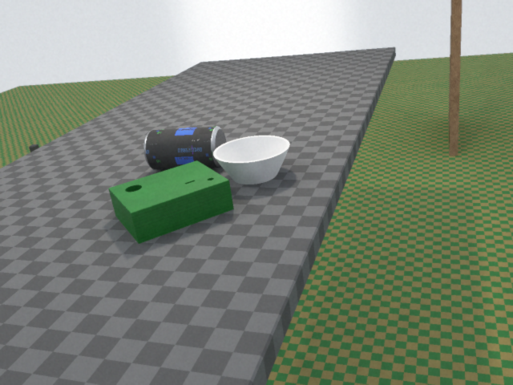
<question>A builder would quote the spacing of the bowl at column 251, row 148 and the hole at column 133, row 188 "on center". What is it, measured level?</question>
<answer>18.7 cm</answer>
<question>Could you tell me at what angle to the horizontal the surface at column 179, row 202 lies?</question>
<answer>90°</answer>
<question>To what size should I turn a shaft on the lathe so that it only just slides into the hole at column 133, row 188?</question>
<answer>2.2 cm</answer>
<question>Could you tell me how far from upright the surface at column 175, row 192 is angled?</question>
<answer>90°</answer>
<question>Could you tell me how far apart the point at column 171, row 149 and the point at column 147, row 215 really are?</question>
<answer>21.1 cm</answer>
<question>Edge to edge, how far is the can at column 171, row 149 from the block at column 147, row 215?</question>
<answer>4.9 cm</answer>
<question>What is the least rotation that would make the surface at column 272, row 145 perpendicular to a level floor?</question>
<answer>27°</answer>
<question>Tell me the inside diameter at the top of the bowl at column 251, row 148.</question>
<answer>10.7 cm</answer>
